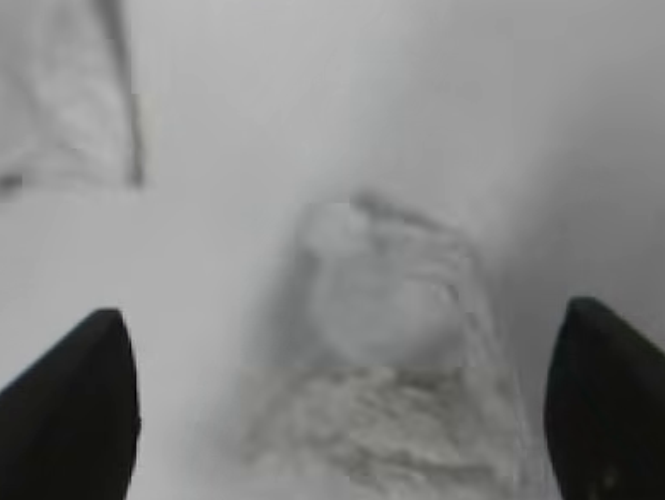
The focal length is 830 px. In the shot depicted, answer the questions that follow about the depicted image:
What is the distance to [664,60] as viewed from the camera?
188 millimetres

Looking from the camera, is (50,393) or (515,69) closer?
(50,393)

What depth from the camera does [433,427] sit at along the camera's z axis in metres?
0.21

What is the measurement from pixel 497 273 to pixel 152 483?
10.4 centimetres

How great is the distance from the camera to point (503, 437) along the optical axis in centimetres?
20.9

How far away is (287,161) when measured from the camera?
20.0cm

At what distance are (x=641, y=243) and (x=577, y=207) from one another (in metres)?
0.02

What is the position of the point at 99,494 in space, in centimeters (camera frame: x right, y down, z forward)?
(-2.9, 3.0, 10.8)

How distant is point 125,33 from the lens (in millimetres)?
193

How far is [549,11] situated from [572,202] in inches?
1.76

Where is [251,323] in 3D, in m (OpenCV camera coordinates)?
(-0.020, 0.018, 0.210)

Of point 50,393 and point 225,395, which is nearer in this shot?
point 50,393

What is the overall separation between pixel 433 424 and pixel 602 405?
114 millimetres

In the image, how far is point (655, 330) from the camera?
0.669 ft

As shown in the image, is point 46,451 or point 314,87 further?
point 314,87

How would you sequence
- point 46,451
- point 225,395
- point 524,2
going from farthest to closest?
point 225,395 > point 524,2 > point 46,451

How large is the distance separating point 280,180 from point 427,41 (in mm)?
48

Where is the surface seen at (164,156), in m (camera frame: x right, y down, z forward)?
(-0.040, -0.023, 0.201)

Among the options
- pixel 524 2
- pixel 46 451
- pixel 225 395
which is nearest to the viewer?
pixel 46 451

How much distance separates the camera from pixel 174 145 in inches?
7.88

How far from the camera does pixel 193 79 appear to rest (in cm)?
19.6

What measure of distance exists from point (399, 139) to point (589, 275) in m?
0.06

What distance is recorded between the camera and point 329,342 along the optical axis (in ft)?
0.69
